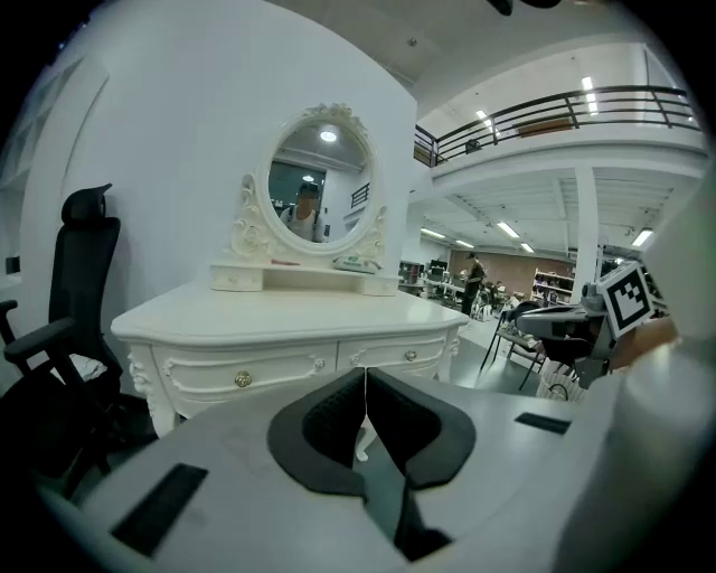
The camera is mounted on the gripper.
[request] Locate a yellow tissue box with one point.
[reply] I don't see the yellow tissue box anywhere in the frame.
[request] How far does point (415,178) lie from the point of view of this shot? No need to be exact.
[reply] ~2.64m
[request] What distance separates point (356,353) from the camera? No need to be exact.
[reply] ~0.38m
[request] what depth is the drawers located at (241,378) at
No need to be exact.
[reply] ~0.26m
